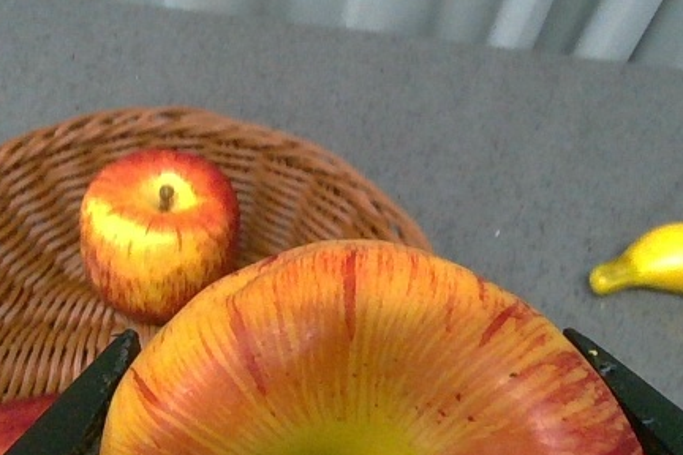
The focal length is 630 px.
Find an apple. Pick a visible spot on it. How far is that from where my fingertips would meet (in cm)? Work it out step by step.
Where the fingertips would meet: pixel (336, 342), depth ~ 10.2 cm
Apple: pixel (353, 409), depth ~ 6.8 cm
Ahead = object depth - fingertip depth = 6.8 - 10.2 = -3.4 cm
Right of the fingertips ~ -0.1 cm
Down from the fingertips ~ 0.0 cm
Distance = sqrt(ahead**2 + right**2 + down**2) = sqrt((-3.4)**2 + (-0.1)**2 + 0.0**2) = 3.4 cm
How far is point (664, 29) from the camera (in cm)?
52.1
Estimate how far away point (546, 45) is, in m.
0.522
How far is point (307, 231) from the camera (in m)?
0.301
